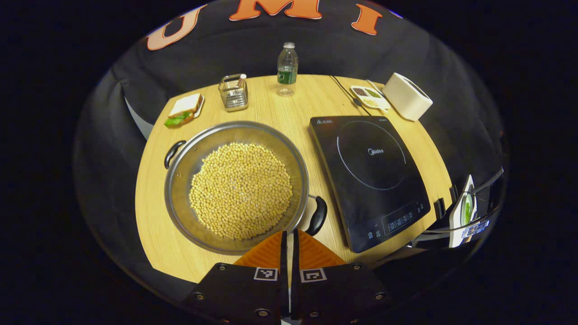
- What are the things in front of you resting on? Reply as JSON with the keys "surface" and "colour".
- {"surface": "table", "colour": "light wood"}
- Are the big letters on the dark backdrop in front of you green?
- No, they are orange.
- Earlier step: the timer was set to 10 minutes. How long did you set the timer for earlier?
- 10 minutes
- What's the depth of the wide steel pot located at (180, 180) in this frame?
- 199 millimetres
- From the camera's point of view, which is nearer: the spot located at (199, 109) or the black induction cooktop located at (370, 176)?
- The black induction cooktop
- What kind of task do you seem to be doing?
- Probably a cooking or food preparation task.
